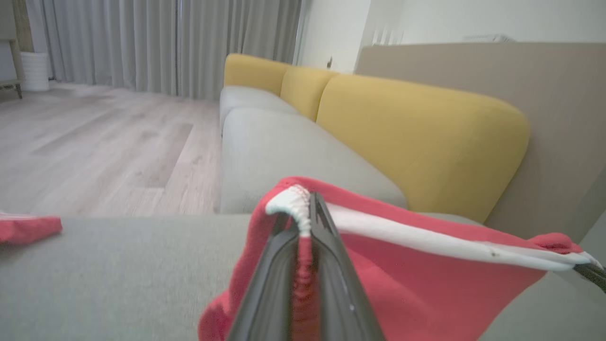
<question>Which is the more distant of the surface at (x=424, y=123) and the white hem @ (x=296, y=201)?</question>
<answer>surface at (x=424, y=123)</answer>
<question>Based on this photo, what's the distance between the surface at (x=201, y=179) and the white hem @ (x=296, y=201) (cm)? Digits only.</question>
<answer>128</answer>
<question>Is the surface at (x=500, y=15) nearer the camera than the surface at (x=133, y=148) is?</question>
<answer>yes</answer>
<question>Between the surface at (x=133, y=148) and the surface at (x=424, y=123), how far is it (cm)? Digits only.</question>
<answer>162</answer>
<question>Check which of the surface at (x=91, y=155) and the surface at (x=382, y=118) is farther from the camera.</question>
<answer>surface at (x=91, y=155)</answer>
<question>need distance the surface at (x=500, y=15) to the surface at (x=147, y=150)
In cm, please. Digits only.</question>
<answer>207</answer>
